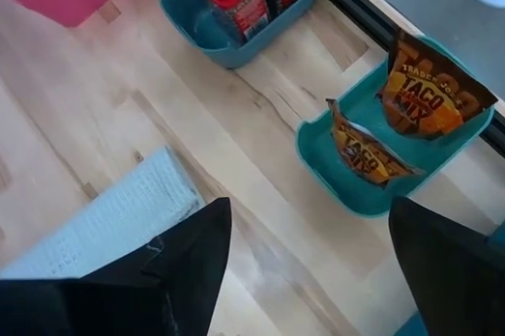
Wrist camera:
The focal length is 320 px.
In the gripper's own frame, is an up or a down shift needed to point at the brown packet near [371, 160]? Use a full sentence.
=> In the end effector's frame, pointing straight at the brown packet near [371, 160] requires the gripper to move down.
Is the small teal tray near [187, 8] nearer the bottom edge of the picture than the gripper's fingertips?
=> No.
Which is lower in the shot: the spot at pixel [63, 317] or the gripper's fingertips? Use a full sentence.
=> The spot at pixel [63, 317] is lower in the shot.
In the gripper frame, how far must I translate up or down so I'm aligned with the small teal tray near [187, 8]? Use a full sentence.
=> Measured in the wrist cam image, the small teal tray near [187, 8]'s vertical distance from the end effector's aim line is 9.1cm up.
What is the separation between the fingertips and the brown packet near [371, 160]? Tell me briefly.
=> Distance from the fingertips to the brown packet near [371, 160]: 13.9cm.
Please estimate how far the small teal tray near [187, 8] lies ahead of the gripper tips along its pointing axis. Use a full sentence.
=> The remaining forward travel before the fingers are even with the small teal tray near [187, 8] is 28.1cm.
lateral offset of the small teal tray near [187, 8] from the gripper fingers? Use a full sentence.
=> The horizontal offset in the image from the tool tip to the small teal tray near [187, 8] is 12.0cm left.
